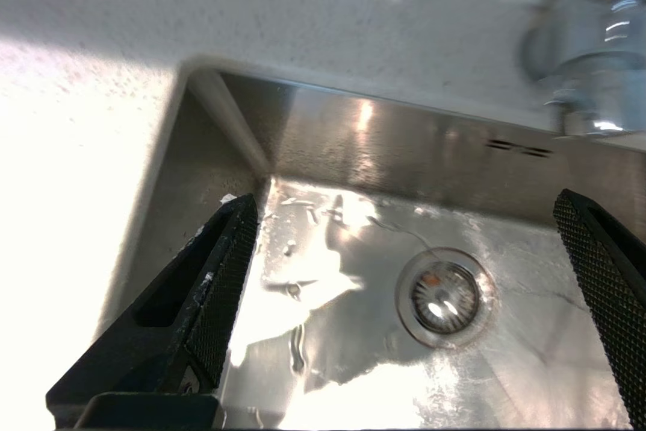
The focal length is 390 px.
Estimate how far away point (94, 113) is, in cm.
27.9
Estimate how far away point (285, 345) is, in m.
0.460
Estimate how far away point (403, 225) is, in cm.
49.8
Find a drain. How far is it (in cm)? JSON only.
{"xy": [444, 297], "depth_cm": 49.1}
